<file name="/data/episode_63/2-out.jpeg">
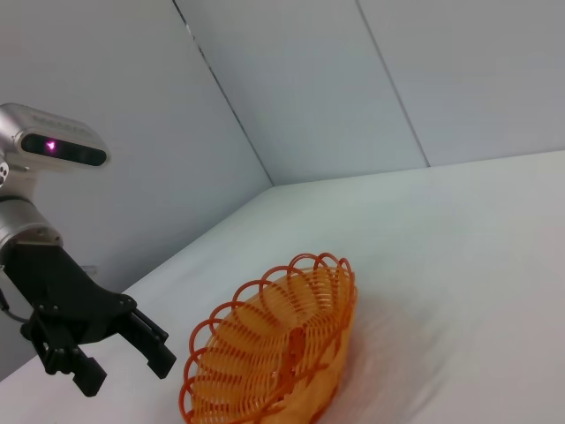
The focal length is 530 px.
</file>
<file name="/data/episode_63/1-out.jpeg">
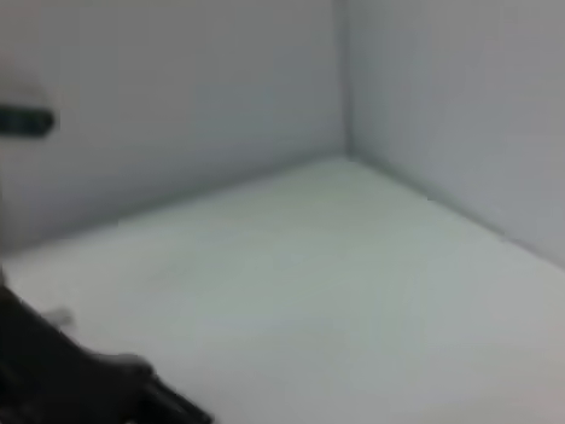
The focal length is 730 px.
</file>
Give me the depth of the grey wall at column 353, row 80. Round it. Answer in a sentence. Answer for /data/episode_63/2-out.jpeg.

From the lens, the grey wall at column 353, row 80 is about 69 cm away.

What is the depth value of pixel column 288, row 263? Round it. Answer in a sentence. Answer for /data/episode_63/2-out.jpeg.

Pixel column 288, row 263 appears at a camera distance of 60 cm.

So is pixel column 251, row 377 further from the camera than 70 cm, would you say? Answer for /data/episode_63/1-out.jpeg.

No.

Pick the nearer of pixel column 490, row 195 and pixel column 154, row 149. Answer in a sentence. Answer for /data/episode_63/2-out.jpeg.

Of the two, pixel column 490, row 195 and pixel column 154, row 149, the one nearest the camera is pixel column 490, row 195.

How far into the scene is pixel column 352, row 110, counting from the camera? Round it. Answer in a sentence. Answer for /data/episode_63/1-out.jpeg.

From where the picture was taken, pixel column 352, row 110 is about 87 cm away.

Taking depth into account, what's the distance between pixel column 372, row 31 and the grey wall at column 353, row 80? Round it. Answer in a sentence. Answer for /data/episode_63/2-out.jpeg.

distance from pixel column 372, row 31 to the grey wall at column 353, row 80 is roughly 8 cm

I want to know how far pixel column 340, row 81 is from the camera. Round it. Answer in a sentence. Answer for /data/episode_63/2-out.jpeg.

The camera is separated from pixel column 340, row 81 by 71 cm.

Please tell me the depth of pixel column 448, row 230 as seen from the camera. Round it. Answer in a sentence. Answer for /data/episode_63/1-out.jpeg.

The z-distance from the camera to pixel column 448, row 230 is 68 cm.

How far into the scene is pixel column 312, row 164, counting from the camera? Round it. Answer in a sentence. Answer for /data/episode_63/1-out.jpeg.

From where the picture was taken, pixel column 312, row 164 is about 92 cm away.

